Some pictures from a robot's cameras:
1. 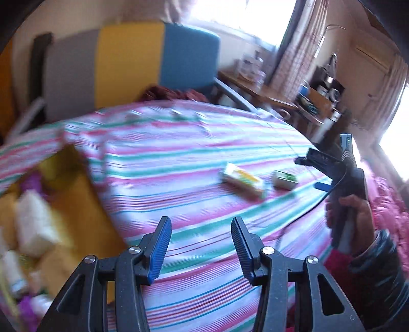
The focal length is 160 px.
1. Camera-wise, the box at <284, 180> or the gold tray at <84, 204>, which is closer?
gold tray
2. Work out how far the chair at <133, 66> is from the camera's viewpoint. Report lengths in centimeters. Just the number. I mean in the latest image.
64.4
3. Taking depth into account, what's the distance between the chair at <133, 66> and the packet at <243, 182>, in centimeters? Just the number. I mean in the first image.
84.3
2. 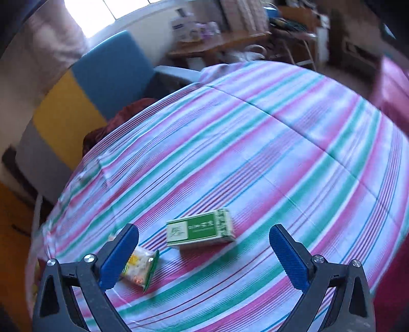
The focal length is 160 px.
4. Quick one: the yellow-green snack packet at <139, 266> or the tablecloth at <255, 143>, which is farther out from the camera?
tablecloth
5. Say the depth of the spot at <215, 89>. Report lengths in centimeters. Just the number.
34.4
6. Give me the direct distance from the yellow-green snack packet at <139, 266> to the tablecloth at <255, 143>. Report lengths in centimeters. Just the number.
23.9
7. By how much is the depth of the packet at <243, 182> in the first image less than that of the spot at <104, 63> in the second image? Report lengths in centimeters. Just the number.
20.8
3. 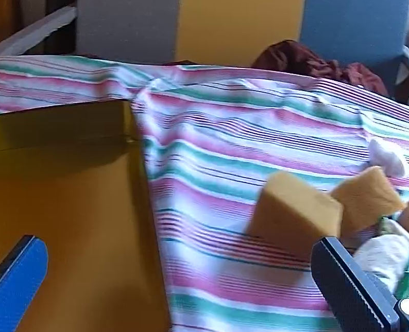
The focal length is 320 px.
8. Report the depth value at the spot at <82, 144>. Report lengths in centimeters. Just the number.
36.6
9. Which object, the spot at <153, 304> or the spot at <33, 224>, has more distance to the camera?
spot at <33, 224>
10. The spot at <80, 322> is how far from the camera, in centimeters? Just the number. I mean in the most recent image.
21.0
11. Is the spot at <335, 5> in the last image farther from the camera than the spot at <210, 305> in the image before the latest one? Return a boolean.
true
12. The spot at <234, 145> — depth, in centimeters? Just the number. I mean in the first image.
42.8
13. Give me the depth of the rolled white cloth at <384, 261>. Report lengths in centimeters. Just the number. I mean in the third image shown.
22.3
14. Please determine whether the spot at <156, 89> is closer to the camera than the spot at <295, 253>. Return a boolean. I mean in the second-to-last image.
false
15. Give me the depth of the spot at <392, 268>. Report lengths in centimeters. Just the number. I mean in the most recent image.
21.8
